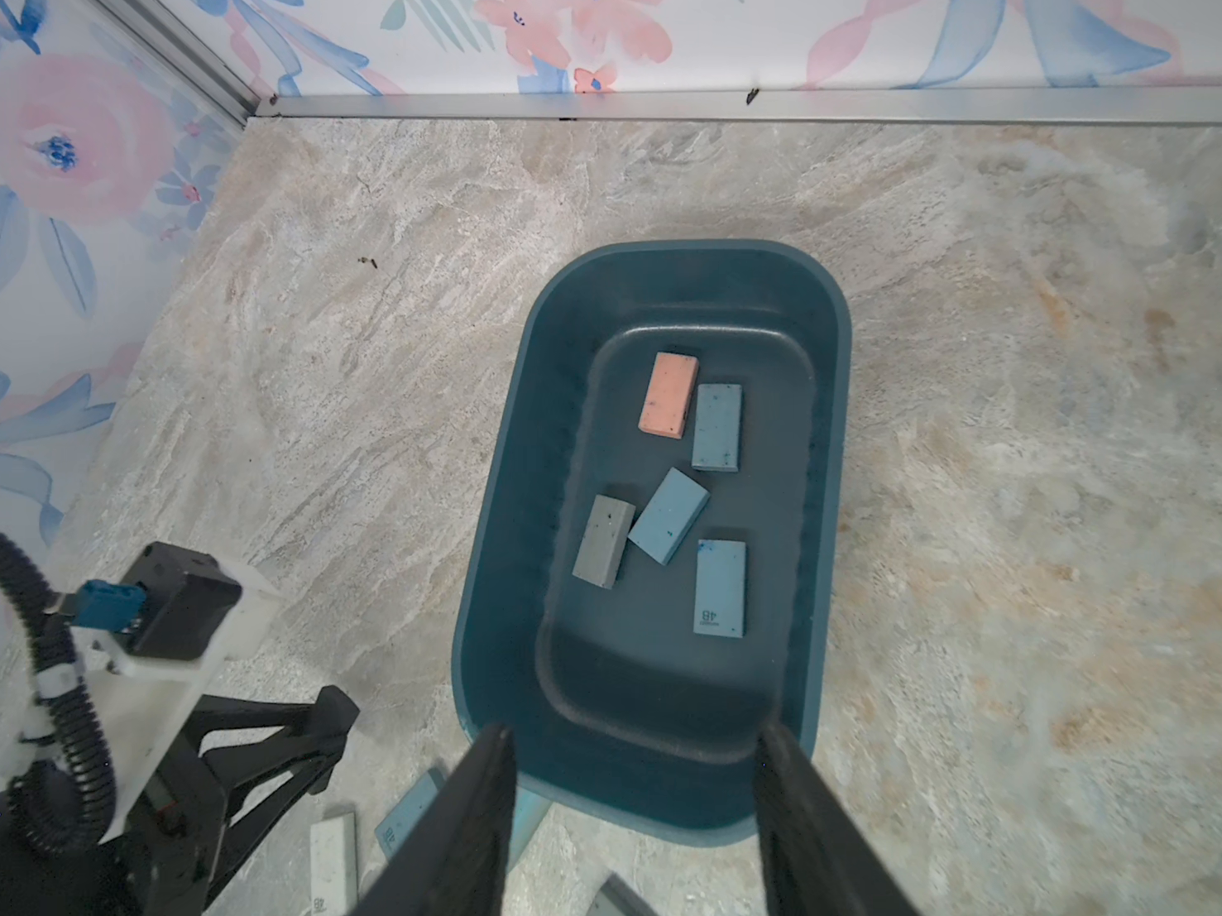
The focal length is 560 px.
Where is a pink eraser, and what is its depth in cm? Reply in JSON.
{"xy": [671, 382], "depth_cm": 32.0}
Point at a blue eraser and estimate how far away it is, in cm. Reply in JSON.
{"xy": [666, 520], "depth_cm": 30.0}
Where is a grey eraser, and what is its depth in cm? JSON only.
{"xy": [600, 554], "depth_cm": 30.5}
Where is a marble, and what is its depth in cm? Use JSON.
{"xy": [1146, 731], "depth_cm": 22.9}
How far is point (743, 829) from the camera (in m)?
0.21
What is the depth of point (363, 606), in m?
0.36
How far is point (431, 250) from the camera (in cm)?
42.6
